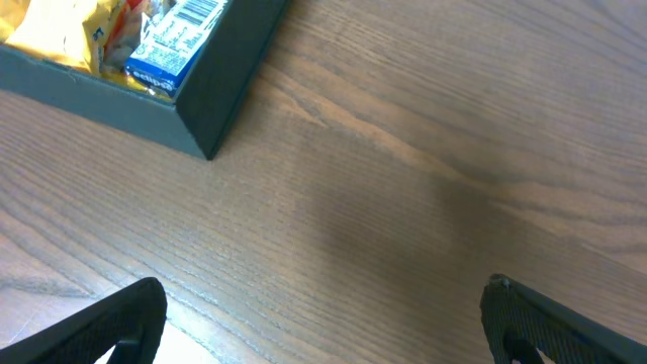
[request] Which side edge, right or left, could the yellow snack packet at (64, 30) reach only after the longer sideways trip?
[reply] right
[request] If the white barcode packet at (160, 61) were slid right in the camera's view with the gripper held still, would the two get closer?
[reply] yes
